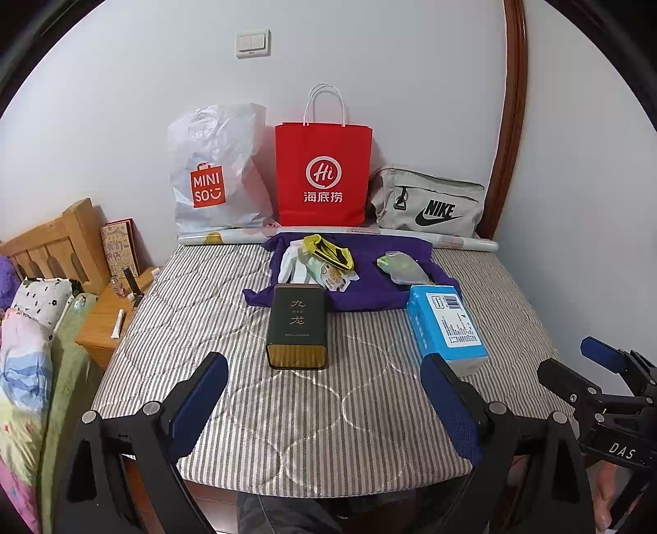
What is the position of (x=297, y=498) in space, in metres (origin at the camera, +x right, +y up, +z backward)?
(-0.033, -0.253, -0.218)

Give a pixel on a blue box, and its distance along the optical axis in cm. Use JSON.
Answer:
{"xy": [446, 327], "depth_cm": 34.4}

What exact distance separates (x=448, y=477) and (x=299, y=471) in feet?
0.632

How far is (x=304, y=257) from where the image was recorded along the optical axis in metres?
0.466

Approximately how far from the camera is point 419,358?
0.371 metres

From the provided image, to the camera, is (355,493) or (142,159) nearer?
(355,493)

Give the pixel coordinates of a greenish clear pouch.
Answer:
(400,267)

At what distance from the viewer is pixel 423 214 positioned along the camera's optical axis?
0.609 m

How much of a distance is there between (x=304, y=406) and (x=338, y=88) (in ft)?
2.349

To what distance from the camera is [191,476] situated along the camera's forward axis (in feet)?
0.694

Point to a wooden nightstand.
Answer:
(107, 316)

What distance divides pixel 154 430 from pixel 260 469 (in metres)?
0.253

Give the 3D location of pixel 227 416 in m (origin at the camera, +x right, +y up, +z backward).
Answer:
(-0.129, -0.174, -0.286)

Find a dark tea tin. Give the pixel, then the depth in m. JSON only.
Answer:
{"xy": [297, 327], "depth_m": 0.330}

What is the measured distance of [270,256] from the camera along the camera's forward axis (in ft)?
1.843

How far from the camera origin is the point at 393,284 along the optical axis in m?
0.481

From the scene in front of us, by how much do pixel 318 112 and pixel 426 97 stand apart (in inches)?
12.53

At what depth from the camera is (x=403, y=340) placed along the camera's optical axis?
0.401 m

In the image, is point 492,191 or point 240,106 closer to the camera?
point 240,106

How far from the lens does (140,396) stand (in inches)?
11.03

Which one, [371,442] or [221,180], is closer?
[371,442]

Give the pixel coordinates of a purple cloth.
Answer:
[370, 288]

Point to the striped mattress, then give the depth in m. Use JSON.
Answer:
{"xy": [288, 411], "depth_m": 0.300}
